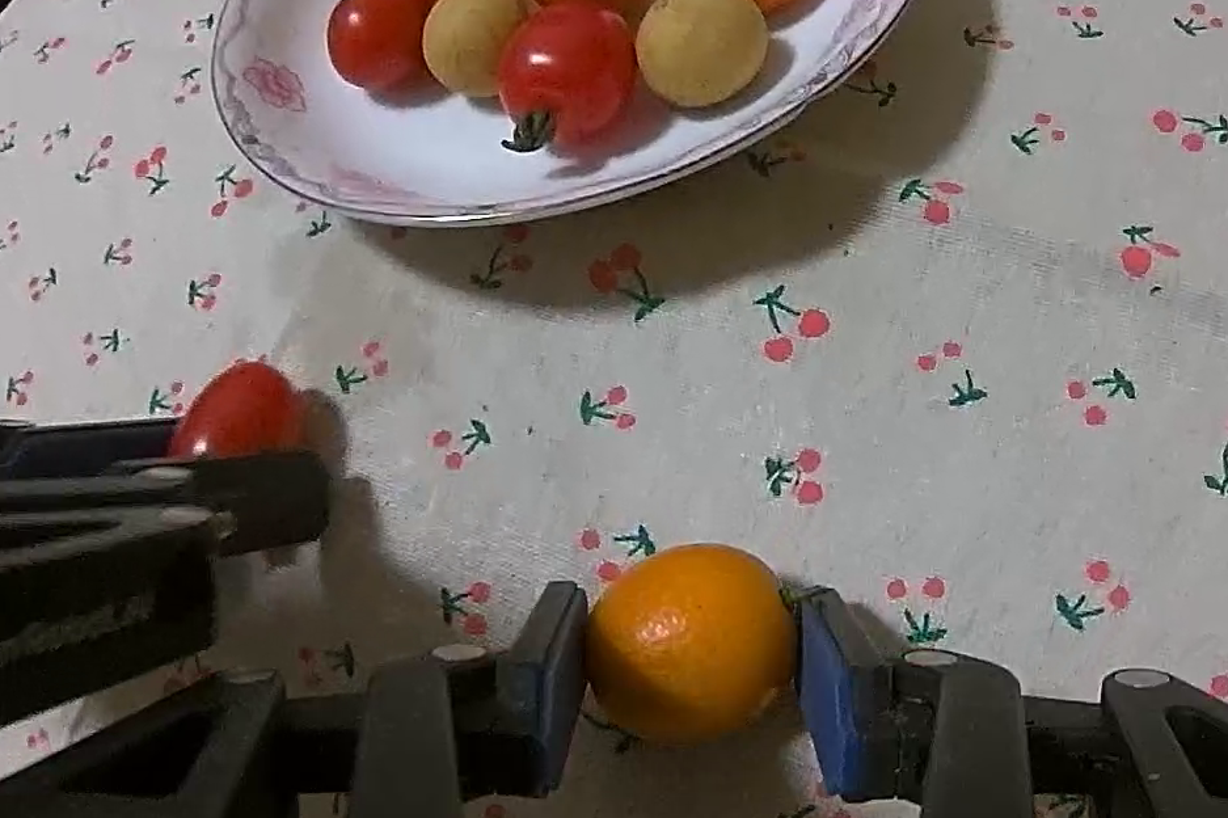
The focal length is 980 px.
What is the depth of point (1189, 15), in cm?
21.5
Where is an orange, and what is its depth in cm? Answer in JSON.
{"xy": [688, 646], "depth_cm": 13.0}
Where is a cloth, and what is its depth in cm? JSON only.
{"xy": [1219, 303], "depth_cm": 18.1}
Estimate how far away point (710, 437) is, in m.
0.191
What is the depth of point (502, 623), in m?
0.183
